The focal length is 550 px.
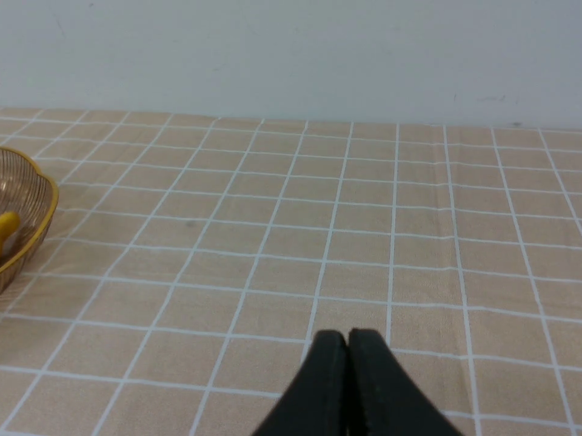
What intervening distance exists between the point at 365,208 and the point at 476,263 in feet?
0.33

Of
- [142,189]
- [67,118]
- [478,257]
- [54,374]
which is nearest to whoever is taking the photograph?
[54,374]

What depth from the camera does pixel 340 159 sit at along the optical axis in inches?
19.73

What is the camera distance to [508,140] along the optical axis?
0.53 metres

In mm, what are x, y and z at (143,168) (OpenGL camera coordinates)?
(-128, 43, -491)

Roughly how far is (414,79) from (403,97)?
0.02m

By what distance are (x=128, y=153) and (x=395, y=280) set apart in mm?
284

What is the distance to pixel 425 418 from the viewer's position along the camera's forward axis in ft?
0.25

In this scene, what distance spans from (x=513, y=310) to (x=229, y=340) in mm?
177

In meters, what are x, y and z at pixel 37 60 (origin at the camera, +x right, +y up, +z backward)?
(-0.264, 0.165, -0.602)

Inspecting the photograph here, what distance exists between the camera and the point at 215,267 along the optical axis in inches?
14.85

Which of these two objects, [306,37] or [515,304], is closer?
[515,304]

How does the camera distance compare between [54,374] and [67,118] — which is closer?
[54,374]

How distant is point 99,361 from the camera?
1.025 ft

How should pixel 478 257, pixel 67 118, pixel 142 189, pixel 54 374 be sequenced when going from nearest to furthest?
1. pixel 54 374
2. pixel 478 257
3. pixel 142 189
4. pixel 67 118

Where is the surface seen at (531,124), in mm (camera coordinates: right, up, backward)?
(253, 98, -565)

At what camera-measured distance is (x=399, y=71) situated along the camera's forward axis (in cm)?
55.5

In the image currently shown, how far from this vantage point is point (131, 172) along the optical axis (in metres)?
0.49

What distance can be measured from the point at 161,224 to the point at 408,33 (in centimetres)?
30.0

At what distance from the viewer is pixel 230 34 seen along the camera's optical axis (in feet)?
1.82

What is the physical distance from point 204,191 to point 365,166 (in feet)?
0.47

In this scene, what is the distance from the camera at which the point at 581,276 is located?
0.36 m

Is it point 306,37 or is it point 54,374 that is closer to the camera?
point 54,374
